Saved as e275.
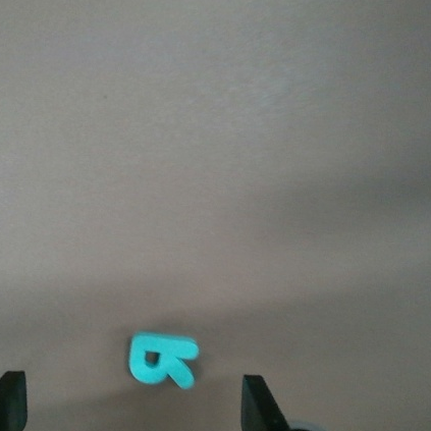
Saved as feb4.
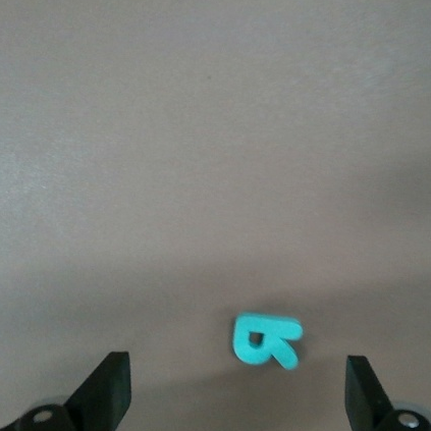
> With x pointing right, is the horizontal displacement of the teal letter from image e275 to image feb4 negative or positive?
positive
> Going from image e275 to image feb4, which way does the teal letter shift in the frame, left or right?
right
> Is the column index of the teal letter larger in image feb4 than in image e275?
yes
